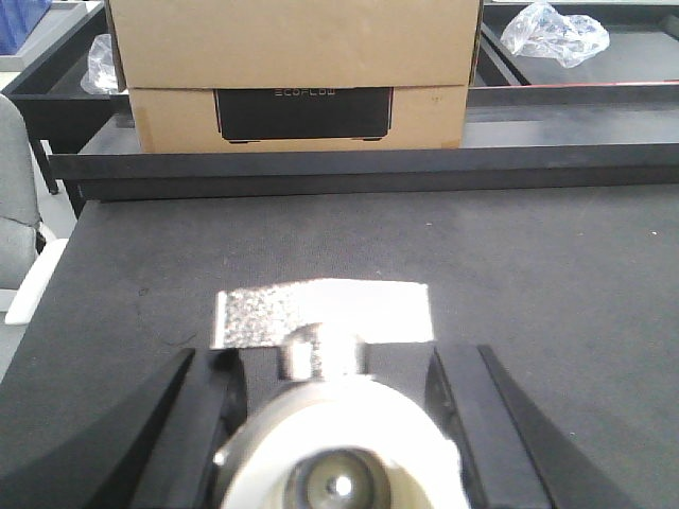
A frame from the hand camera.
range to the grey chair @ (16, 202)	87.8 centimeters
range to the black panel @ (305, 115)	73.9 centimeters
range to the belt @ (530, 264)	68.7 centimeters
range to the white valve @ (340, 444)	8.4 centimeters
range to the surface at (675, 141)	80.2 centimeters
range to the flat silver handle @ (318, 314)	10.3 centimeters
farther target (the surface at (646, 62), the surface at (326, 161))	The surface at (646, 62)
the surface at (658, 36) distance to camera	136.0 centimeters
